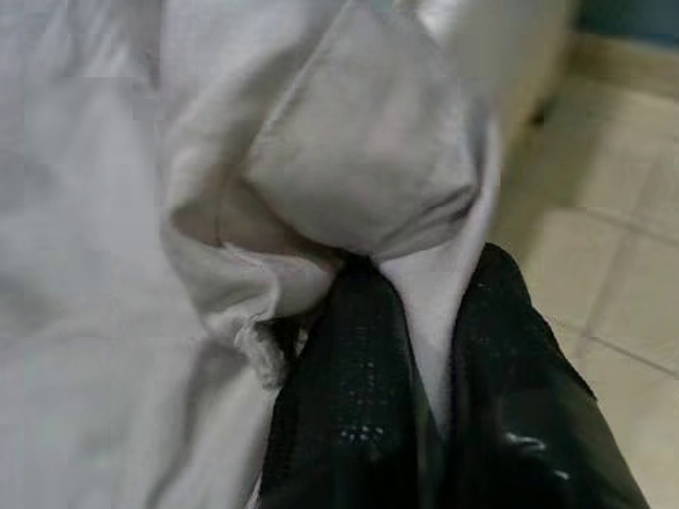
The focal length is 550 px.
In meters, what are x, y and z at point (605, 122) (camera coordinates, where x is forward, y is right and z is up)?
(0.883, 0.446, 0.221)

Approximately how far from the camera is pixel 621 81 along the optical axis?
88.3 centimetres

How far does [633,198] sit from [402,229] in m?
0.878

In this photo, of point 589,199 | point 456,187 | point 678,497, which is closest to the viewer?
point 456,187

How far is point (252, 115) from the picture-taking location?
0.074 meters

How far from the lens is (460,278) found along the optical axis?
0.226 ft

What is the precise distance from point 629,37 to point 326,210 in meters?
0.934

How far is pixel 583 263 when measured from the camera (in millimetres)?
802

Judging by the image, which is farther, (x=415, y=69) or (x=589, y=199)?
(x=589, y=199)

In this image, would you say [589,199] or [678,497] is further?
[589,199]

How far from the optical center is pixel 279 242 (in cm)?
7.9

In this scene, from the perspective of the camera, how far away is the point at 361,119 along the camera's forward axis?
73 mm

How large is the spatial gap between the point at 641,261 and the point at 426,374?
2.768 ft

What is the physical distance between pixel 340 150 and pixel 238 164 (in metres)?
0.014

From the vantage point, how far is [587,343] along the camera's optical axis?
76.1 centimetres

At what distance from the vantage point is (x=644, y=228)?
31.62 inches

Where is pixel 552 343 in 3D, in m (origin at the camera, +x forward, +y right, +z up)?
(0.063, 0.025, -0.010)

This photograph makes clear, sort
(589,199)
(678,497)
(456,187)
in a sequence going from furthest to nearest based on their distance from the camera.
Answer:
(589,199)
(678,497)
(456,187)

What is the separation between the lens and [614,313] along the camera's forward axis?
77.0cm

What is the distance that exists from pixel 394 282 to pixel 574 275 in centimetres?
80.1

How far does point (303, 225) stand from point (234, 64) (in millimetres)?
24

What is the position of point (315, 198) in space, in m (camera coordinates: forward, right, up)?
(0.073, -0.003, 0.007)

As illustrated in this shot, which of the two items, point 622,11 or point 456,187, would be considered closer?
point 456,187
